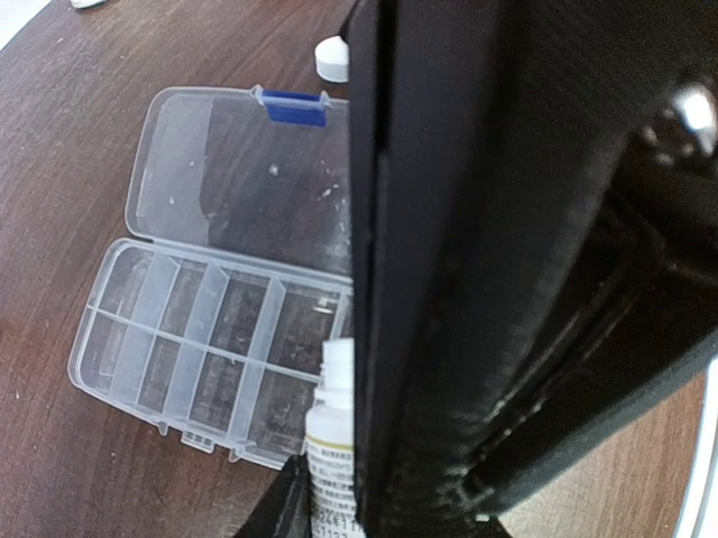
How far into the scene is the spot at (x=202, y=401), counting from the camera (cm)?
13.0
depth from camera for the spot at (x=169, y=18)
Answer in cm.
22.0
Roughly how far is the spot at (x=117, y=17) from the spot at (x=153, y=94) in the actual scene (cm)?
16.2
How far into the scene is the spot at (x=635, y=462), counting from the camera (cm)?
11.9
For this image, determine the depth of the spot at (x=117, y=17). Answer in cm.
23.1
